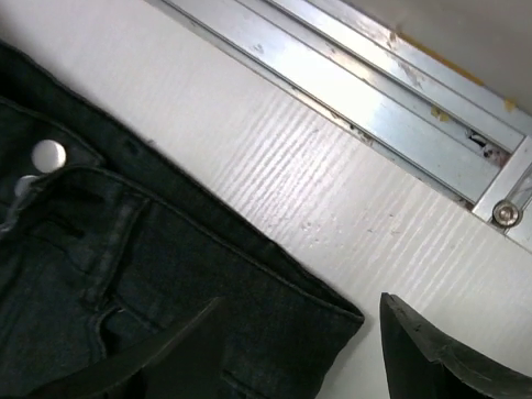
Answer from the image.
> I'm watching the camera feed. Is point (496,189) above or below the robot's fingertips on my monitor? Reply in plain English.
Point (496,189) appears above the robot's fingertips in the picture.
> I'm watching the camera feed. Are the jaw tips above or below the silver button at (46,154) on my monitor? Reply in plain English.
In the picture, the jaw tips are below the silver button at (46,154).
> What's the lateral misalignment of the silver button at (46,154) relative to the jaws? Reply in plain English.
The horizontal offset in the image from the tool tip to the silver button at (46,154) is 129 millimetres left.
